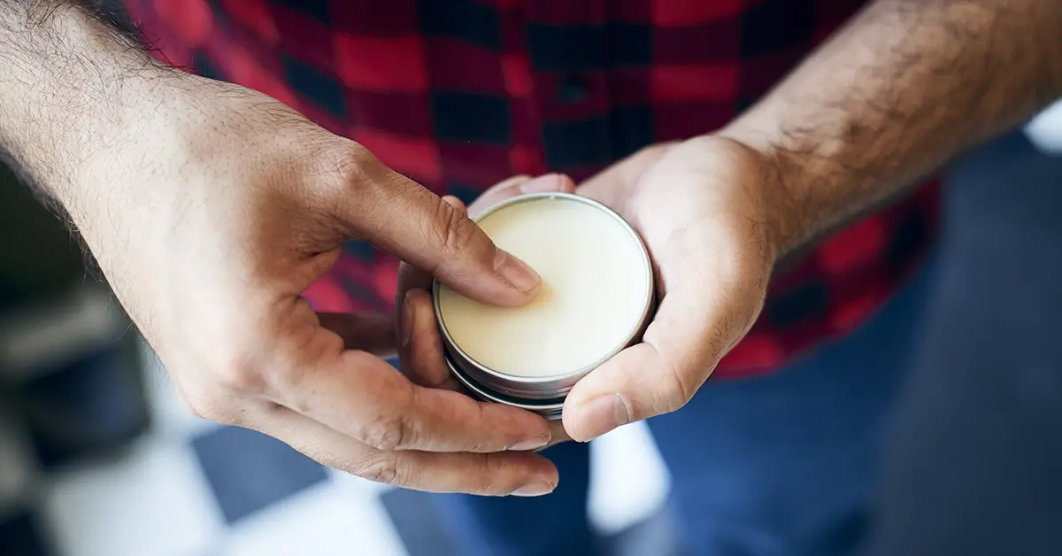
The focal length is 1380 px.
Query: In this photo, does the surface at (446,111) lie less than 310 mm from the point the shot was taken from? Answer in JSON.
Result: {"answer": false}
Query: In this photo, does the metal tin at (538,386) lie less than 220 mm from the point the shot was taken from? Answer in JSON.
Result: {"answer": false}
Query: In this photo, does the surface at (850,461) lie less than 300 mm from the point the shot was taken from? Answer in JSON.
Result: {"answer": false}
Query: In this photo, does the surface at (697,248) lie less than 200 mm from the point the shot was taken from? Answer in JSON.
Result: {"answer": false}
Query: In this photo, does the surface at (830,332) lie less than 1000 mm from the point the shot was taken from? Answer in JSON.
Result: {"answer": true}
Query: I'd like to know the distance between the metal tin at (538,386) and the surface at (850,461). Give it in mm. No need to be exact. Answer in JSON.
Result: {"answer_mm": 230}
